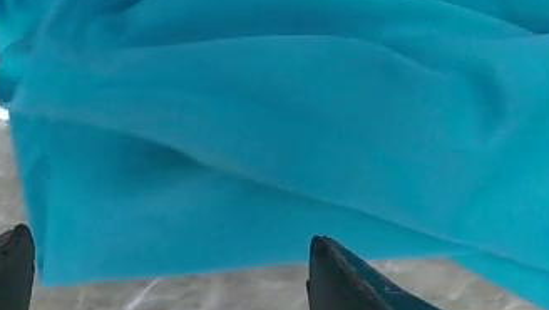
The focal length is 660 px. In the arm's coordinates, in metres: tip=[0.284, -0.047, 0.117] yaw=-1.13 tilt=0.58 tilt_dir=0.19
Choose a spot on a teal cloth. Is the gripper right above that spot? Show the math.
Teal cloth: pixel (270, 39)
Going straight down, the gripper lands at: (139, 142)
Gap right in the picture ≈ 0.041 m
Gap up in the picture ≈ 0.038 m
Picture right, in the arm's axes = (cos(yaw), sin(yaw)) = (cos(-1.13), sin(-1.13)) = (0.427, -0.904)
Picture up, in the arm's axes = (-sin(yaw), cos(yaw)) = (0.904, 0.427)
Move = gap right × picture right + gap up × picture up = 0.041 × (0.427, -0.904) + 0.038 × (0.904, 0.427) = (0.052, -0.021) m
New position = tip + move = (0.284, -0.047) + (0.052, -0.021) = (0.336, -0.068) m
Length of the move = √(0.052² + (-0.021)²) = 0.056 m
Lined up (within 0.02 m)? 0.056 ≥ 0.02, so no
